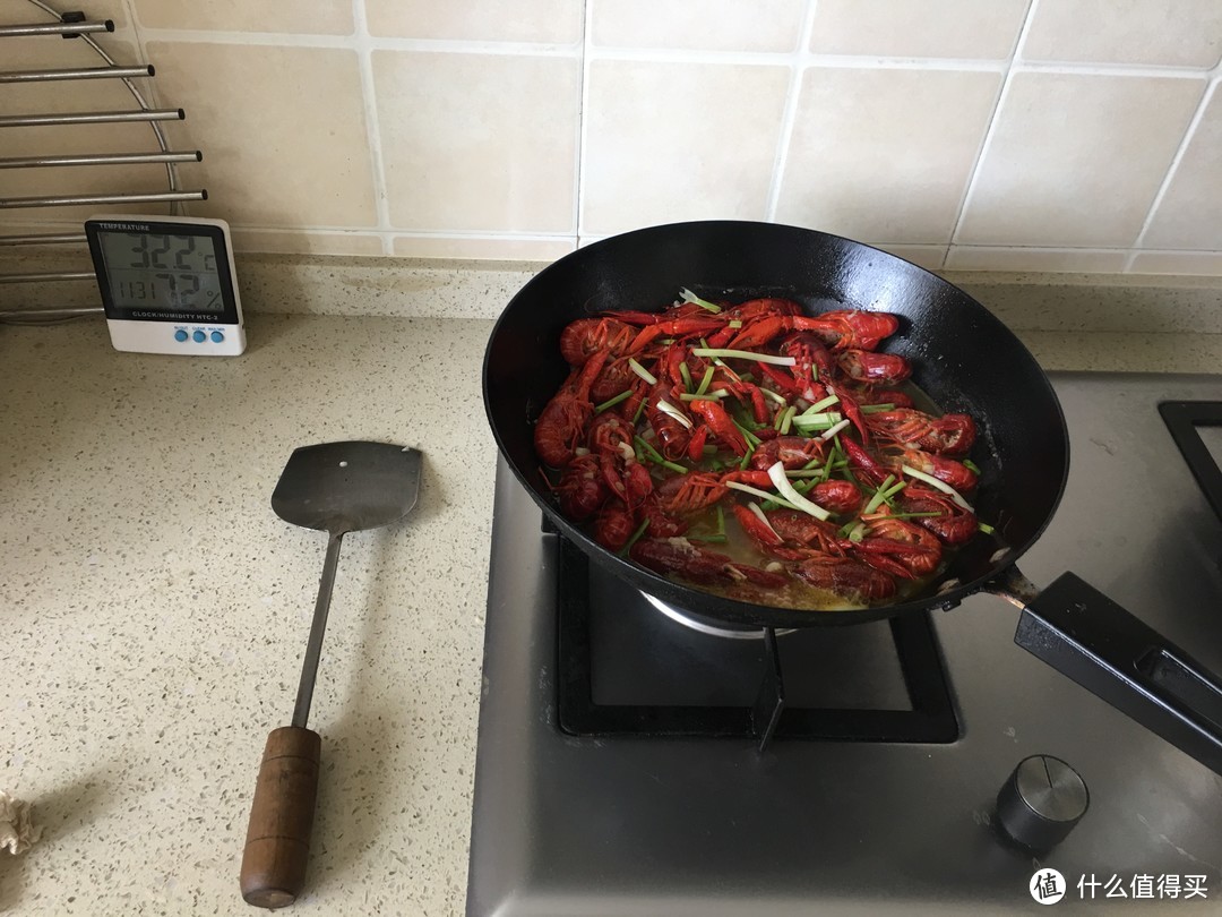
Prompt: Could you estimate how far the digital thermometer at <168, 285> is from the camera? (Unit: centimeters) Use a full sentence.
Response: The distance from the camera to the digital thermometer at <168, 285> is 80.4 centimeters.

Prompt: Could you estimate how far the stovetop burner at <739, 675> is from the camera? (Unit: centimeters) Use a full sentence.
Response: The distance from the camera to the stovetop burner at <739, 675> is 66.8 centimeters.

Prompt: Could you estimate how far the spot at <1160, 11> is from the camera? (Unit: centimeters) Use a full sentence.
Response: The distance from the camera to the spot at <1160, 11> is 75.6 centimeters.

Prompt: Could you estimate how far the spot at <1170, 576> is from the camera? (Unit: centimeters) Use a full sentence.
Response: The distance from the camera to the spot at <1170, 576> is 73.0 centimeters.

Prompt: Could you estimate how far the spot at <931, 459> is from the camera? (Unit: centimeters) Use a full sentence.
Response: The distance from the camera to the spot at <931, 459> is 73.9 centimeters.

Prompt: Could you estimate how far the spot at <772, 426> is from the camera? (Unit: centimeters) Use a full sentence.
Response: The distance from the camera to the spot at <772, 426> is 77.1 centimeters.

